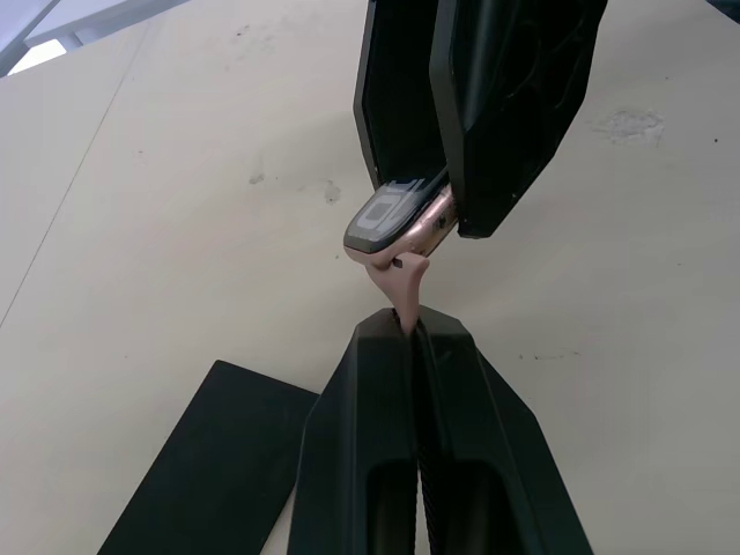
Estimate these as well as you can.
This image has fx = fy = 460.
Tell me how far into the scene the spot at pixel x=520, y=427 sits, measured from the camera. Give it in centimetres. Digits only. 6.5
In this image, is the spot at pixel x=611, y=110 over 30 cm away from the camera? No
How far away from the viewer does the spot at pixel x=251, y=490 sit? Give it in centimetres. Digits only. 15.0
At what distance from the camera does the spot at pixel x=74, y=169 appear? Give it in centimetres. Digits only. 35.2
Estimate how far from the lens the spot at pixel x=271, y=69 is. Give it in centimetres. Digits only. 35.2
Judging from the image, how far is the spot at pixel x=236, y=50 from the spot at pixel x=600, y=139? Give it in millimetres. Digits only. 325
